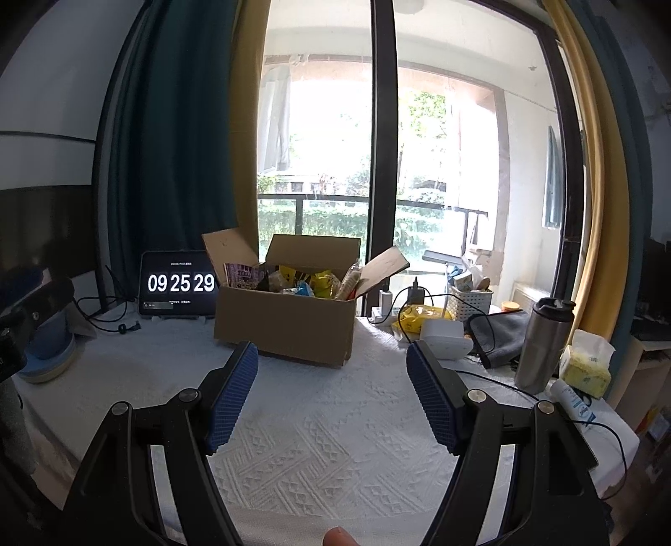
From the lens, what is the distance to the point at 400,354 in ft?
1.668

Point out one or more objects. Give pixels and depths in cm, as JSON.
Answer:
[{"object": "steel bottle", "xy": [541, 340], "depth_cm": 30.8}]

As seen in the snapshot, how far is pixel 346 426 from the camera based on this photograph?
0.315m

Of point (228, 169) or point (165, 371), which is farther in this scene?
point (228, 169)

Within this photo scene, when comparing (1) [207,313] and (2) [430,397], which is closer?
(2) [430,397]

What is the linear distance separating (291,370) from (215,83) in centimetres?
69.1

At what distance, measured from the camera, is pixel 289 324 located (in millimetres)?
460

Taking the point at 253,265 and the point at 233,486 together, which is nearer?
the point at 233,486

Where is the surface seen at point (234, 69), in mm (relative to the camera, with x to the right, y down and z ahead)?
(-248, -518, 463)

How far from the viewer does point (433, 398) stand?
0.084 meters

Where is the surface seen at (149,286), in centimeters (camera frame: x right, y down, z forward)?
(-48.3, 3.1, 55.7)

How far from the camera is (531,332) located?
1.076ft

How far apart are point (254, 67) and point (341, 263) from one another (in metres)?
0.581

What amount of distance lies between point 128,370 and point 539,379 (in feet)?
2.431

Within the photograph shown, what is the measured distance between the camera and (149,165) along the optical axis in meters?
0.542

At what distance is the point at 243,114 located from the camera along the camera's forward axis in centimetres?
52.3

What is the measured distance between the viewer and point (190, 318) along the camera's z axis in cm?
58.6

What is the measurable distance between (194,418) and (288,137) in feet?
3.101
